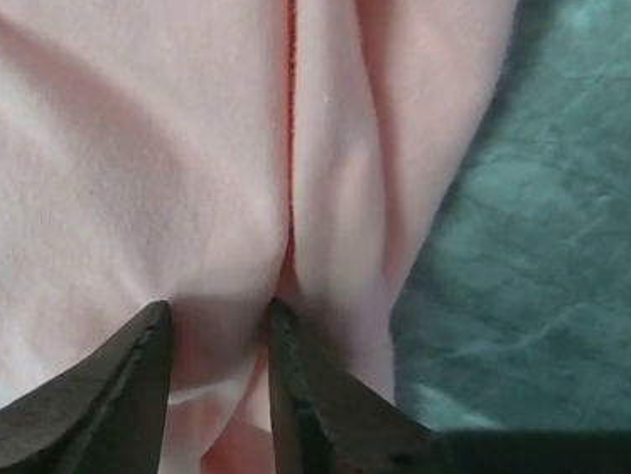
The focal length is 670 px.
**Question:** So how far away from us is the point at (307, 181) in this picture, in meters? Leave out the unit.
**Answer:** 0.117

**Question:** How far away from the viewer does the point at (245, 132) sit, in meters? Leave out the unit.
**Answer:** 0.122

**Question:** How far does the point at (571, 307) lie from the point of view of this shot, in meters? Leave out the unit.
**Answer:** 0.124

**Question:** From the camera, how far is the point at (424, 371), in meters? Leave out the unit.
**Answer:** 0.146

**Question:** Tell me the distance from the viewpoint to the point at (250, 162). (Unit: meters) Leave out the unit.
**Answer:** 0.124

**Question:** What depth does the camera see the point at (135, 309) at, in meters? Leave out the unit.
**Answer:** 0.148

